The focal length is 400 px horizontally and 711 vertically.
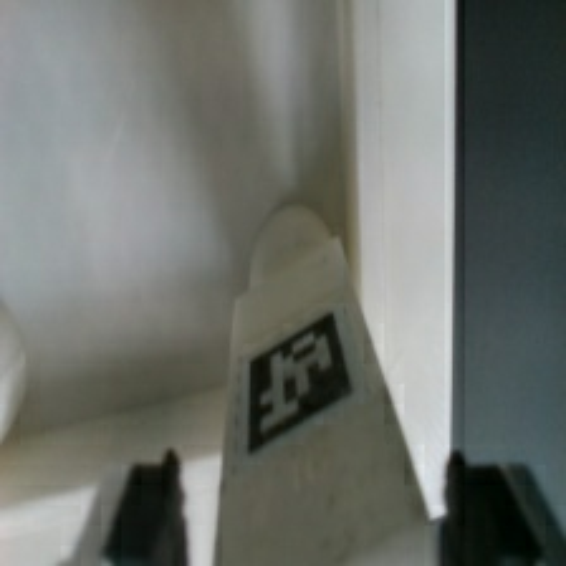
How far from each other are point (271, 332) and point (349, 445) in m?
0.034

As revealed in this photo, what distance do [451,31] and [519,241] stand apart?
6.9 centimetres

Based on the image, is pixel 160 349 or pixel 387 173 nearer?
pixel 387 173

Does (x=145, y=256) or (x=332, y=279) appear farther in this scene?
(x=145, y=256)

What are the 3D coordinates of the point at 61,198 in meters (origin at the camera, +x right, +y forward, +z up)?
(-0.077, 0.137, 0.015)

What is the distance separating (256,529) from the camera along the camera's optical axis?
0.063 m

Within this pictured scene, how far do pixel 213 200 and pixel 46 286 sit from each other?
0.062 metres

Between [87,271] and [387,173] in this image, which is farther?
[87,271]

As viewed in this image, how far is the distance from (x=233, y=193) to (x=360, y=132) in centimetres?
4.9

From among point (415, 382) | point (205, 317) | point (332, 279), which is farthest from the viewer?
point (205, 317)

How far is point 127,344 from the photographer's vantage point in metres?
0.148

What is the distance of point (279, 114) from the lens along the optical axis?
13.6 centimetres

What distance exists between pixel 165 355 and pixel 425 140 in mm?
100

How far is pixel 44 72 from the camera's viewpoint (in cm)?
13.0

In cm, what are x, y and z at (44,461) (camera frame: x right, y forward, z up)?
(-8.6, 14.1, -3.6)

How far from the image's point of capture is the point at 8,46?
5.02 inches

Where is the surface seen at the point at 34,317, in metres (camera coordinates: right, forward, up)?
(-0.091, 0.144, -0.008)

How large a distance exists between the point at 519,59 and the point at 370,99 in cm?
6.7

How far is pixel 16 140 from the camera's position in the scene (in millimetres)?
133

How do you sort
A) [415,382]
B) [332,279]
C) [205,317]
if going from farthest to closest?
[205,317] > [415,382] > [332,279]

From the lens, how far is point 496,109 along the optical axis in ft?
0.466

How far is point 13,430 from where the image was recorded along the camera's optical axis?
0.150m

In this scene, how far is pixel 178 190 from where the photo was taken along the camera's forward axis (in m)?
0.139
